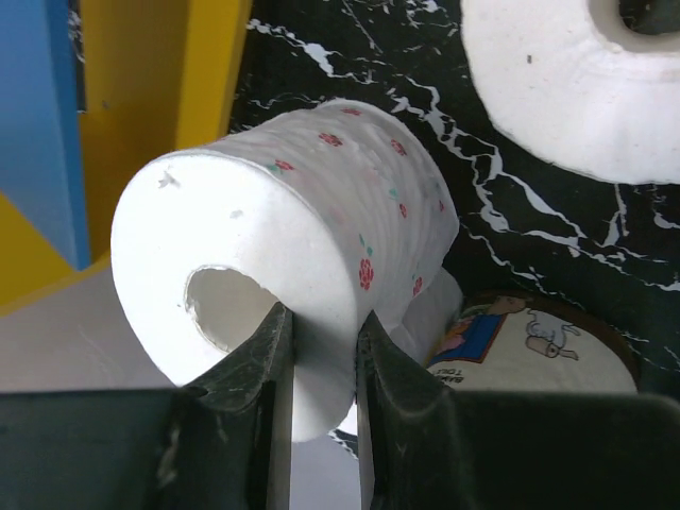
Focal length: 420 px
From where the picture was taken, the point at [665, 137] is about one hundred nineteen millimetres away.
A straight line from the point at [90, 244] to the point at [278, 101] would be one hundred ninety-eight millimetres long.
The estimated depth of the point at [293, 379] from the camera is eighty millimetres.
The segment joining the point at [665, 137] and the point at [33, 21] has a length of two hundred eighty-eight millimetres.
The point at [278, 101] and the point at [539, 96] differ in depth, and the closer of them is the point at [539, 96].
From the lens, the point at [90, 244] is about three hundred forty-nine millimetres away.
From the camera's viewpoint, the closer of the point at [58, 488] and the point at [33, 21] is the point at [58, 488].
